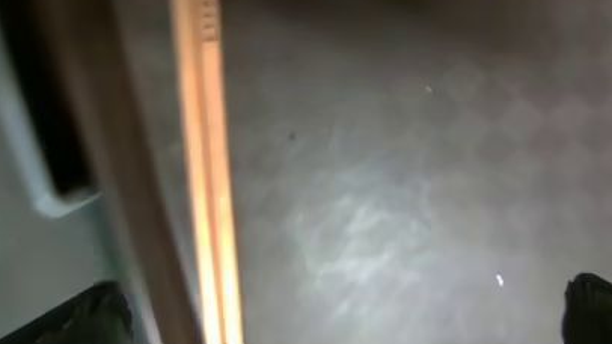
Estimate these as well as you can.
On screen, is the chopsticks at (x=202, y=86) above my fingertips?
Yes.
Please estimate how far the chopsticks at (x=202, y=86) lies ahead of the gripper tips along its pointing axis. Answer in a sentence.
Looking down the gripper's axis, the fingertips are behind the chopsticks at (x=202, y=86) by 7.6 cm.
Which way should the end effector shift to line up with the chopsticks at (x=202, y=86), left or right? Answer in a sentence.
Relative to the end effector, the chopsticks at (x=202, y=86) falls on the left.
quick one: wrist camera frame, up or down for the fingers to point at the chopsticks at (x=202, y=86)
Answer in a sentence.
In my own camera frame, to point at the chopsticks at (x=202, y=86) I have to go up.
